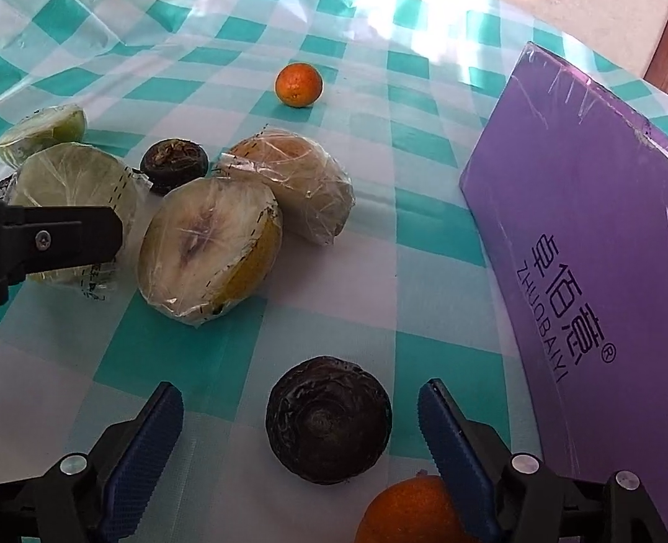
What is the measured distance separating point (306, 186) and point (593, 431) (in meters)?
0.142

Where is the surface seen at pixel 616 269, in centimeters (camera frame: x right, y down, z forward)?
(10.2, -0.2, 11.0)

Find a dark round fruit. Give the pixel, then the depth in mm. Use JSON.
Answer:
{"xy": [328, 427], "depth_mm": 106}

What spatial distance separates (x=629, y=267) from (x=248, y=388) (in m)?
0.144

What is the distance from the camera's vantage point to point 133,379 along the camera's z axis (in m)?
0.121

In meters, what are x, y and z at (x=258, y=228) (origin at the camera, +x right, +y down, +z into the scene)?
(-0.025, -0.015, 0.127)

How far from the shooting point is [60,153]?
125mm

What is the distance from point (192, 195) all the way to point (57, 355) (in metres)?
0.086

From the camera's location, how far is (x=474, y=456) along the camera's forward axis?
0.076m

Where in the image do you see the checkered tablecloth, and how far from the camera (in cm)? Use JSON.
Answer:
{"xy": [188, 33], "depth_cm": 41.0}

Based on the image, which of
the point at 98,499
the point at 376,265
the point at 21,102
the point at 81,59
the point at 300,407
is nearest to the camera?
the point at 98,499

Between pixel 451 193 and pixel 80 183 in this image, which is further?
pixel 451 193

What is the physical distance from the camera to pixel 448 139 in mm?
325

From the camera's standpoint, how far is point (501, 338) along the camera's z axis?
0.176 m

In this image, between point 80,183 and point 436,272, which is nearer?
point 80,183

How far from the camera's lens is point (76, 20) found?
29.8cm

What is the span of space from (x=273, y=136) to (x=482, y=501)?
140mm

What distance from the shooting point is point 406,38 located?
0.469 metres

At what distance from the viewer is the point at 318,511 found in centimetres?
10.6

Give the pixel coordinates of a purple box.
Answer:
[647,275]

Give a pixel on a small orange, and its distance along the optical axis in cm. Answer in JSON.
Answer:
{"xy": [298, 85], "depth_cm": 27.3}
